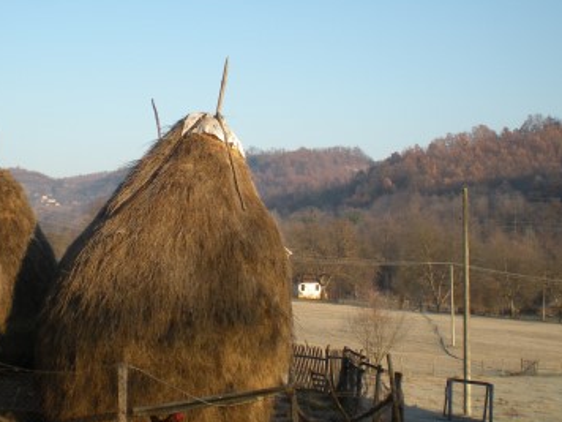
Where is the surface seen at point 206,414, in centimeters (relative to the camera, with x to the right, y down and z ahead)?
(-119, 323, 1371)

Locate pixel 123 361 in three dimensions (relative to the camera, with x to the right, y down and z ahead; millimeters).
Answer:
(-2435, 2325, 13280)

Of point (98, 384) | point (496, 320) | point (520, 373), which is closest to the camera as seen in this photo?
point (98, 384)

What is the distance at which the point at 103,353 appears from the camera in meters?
13.4

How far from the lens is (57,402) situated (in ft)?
44.9

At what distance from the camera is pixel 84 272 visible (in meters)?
14.2

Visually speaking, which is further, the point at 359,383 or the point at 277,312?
the point at 359,383

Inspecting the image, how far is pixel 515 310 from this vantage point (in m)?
79.1

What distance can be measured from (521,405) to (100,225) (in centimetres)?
1873

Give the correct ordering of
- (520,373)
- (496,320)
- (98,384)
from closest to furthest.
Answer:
(98,384), (520,373), (496,320)

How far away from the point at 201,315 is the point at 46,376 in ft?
9.11

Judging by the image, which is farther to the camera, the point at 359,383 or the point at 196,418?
the point at 359,383

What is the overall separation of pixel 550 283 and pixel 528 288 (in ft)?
6.23

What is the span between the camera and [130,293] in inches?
539

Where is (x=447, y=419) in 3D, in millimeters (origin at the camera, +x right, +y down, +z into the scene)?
(4394, 5526, 23511)

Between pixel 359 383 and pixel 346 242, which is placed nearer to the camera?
pixel 359 383

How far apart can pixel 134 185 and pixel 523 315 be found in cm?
6997

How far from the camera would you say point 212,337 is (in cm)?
1368

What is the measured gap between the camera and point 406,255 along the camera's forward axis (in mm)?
77558

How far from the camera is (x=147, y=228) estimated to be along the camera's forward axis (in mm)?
14522

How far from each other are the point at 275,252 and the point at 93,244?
3.18 m

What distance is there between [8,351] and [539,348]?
42.7 metres

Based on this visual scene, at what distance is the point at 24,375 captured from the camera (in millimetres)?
15896
